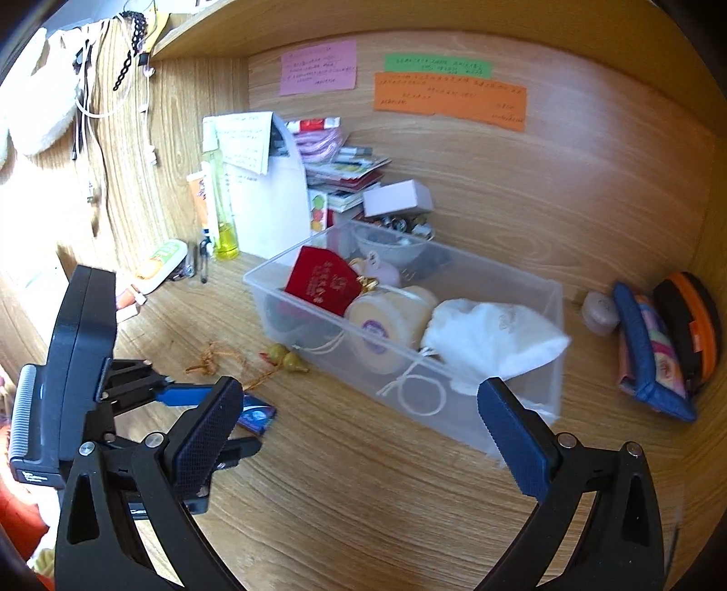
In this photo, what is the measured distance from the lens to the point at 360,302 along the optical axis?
224 millimetres

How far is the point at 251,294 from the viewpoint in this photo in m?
0.33

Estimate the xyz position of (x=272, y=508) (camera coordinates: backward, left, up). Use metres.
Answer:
(-0.142, 0.057, -0.137)

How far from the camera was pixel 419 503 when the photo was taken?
14.8cm

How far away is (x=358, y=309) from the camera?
0.23 meters

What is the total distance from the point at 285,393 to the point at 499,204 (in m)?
0.34

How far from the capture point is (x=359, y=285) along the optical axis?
25.6 cm

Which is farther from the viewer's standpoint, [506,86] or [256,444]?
[506,86]

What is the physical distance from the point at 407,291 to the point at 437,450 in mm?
131

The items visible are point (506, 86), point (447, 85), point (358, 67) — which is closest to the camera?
point (506, 86)

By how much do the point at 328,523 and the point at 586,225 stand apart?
0.42m

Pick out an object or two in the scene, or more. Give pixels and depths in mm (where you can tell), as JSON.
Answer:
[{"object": "clear rectangular plastic bin", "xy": [536, 364]}, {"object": "wooden desk", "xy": [364, 500], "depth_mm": 151}, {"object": "small dark-blue box", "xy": [257, 415], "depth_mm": 194}]

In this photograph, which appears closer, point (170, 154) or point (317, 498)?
point (317, 498)

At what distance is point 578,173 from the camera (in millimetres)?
244

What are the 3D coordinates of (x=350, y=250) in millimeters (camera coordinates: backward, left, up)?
(-357, 11, 67)

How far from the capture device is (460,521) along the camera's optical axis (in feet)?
0.44

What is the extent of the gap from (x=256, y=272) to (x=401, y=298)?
0.425 ft

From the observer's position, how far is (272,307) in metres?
0.23
